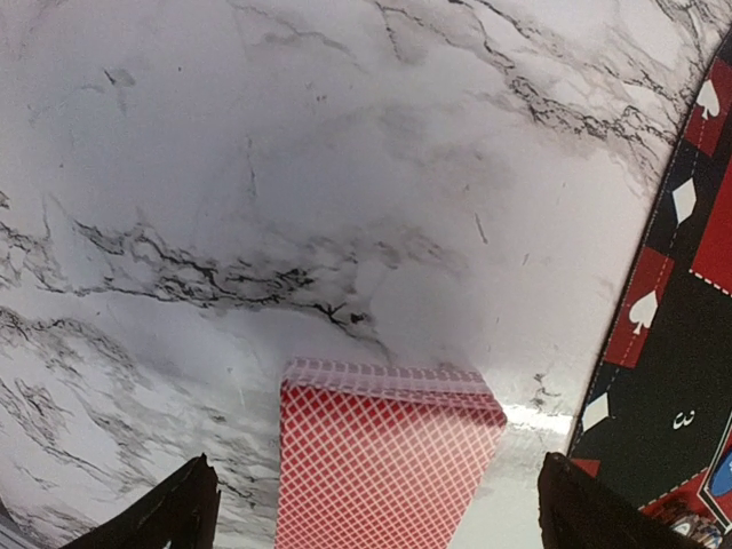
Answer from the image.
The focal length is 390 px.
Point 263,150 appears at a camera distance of 10.0 centimeters.
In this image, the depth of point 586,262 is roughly 11.1 centimeters.
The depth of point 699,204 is 10.4 centimeters.
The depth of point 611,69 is 9.4 centimeters.
